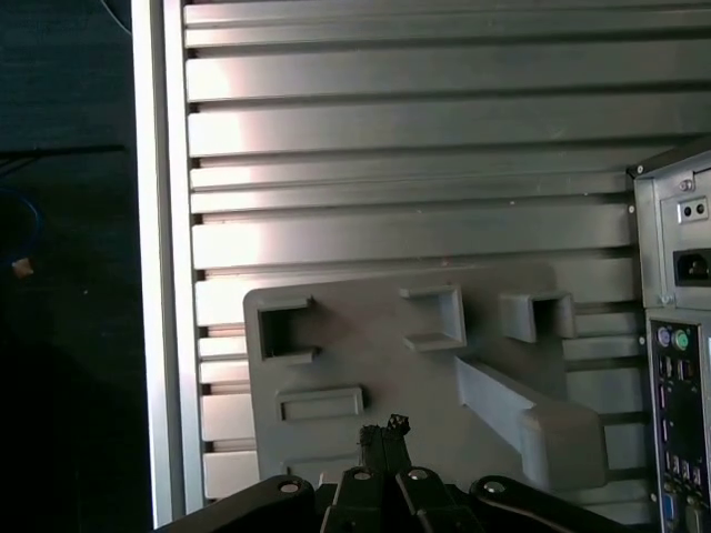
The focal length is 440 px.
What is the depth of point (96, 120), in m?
1.165
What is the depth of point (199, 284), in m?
0.307
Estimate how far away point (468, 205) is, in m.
0.312
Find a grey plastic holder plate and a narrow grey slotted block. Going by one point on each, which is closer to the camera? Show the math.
Grey plastic holder plate: pixel (383, 338), depth ~ 30.2 cm
Narrow grey slotted block: pixel (557, 435), depth ~ 16.4 cm
Comparison: 16.4 < 30.2
Closer to the camera: narrow grey slotted block
